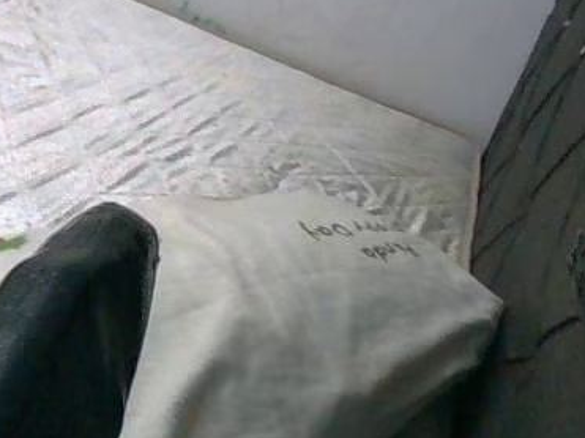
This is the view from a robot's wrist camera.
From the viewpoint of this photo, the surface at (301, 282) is 21.5 in away.
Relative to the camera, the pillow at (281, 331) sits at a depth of 19.4 in.
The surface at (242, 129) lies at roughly 46.5 in from the camera.
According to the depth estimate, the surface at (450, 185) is 49.1 in from the camera.
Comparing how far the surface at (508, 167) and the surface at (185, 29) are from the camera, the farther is the surface at (185, 29).
